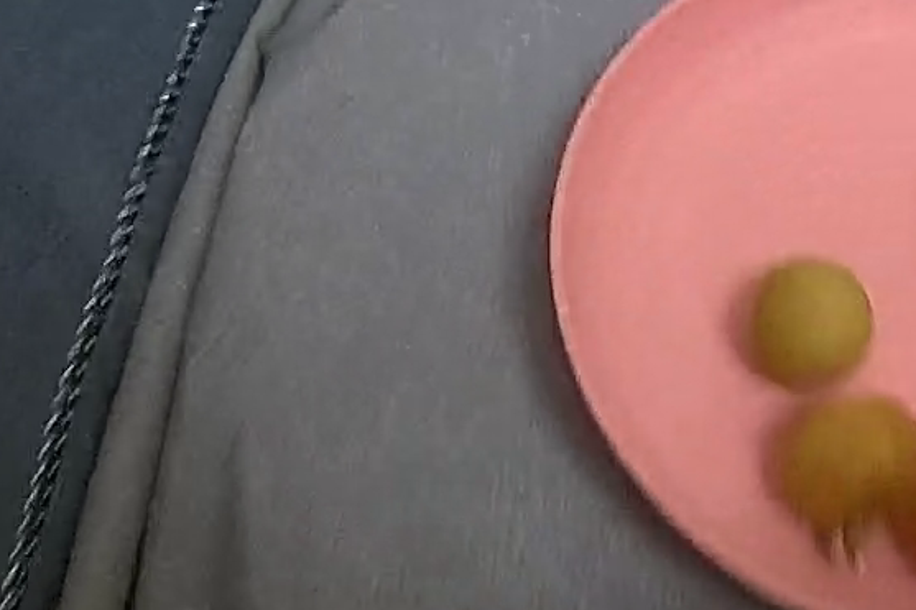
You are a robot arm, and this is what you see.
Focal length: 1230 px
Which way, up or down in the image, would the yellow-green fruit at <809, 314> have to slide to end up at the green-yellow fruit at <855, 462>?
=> down
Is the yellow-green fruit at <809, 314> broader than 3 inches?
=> No
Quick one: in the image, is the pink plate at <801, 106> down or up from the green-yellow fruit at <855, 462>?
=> up
